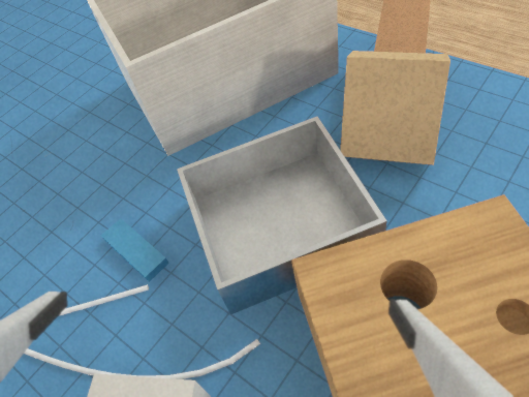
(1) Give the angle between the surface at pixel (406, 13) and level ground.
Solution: 0°
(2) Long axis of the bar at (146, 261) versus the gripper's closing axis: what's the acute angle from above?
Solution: 42°
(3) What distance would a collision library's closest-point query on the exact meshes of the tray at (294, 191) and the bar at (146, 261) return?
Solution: 1.3 in
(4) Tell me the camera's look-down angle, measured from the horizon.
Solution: 53°
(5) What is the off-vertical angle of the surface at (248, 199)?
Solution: 90°
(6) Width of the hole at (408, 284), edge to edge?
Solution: 1.3 in
